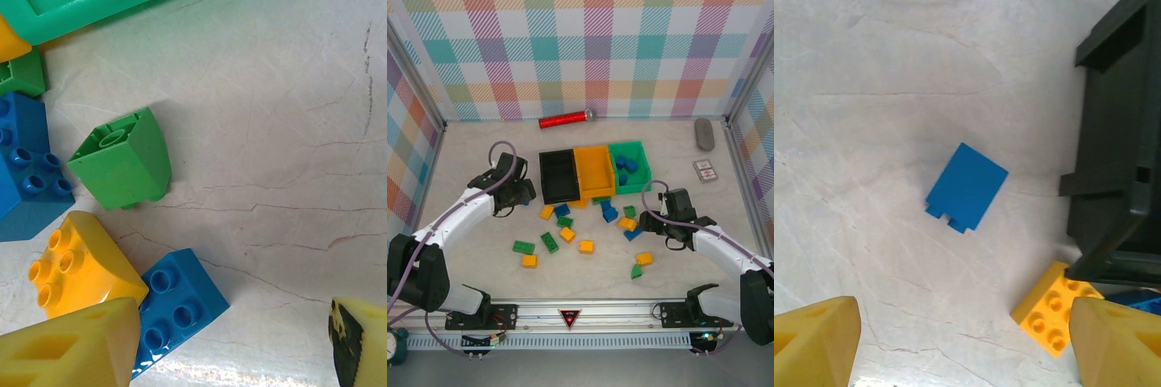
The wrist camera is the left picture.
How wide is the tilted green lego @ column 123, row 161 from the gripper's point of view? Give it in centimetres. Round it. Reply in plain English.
The span of the tilted green lego @ column 123, row 161 from edge to edge is 4 cm.
